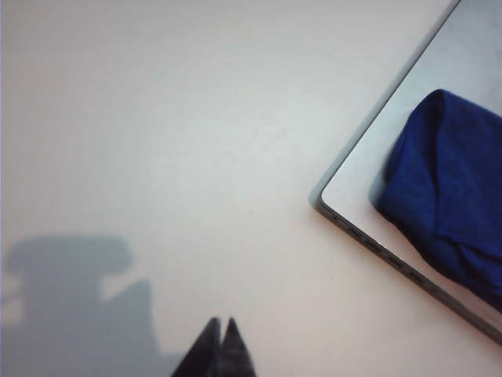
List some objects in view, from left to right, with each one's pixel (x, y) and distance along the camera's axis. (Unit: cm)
blue folded cloth: [443, 174]; 28.6 cm
white board: [463, 59]; 35.6 cm

